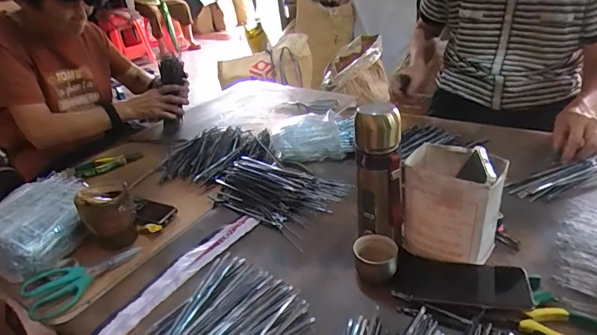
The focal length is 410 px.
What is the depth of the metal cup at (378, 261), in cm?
61.2
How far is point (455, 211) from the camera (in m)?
0.554
